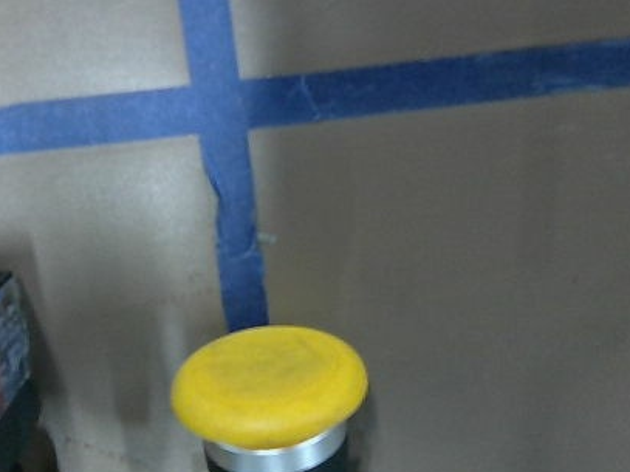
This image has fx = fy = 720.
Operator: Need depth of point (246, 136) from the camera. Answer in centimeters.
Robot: Point (246, 136) sits about 14.9 centimeters away.
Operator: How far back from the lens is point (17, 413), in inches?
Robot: Approximately 5.8 inches.
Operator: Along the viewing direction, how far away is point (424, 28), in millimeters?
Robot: 147 millimeters from the camera.
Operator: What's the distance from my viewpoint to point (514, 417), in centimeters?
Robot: It's about 17.2 centimeters away.
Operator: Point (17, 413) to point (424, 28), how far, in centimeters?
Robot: They're about 11.6 centimeters apart.
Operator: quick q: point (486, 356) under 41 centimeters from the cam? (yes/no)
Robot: yes
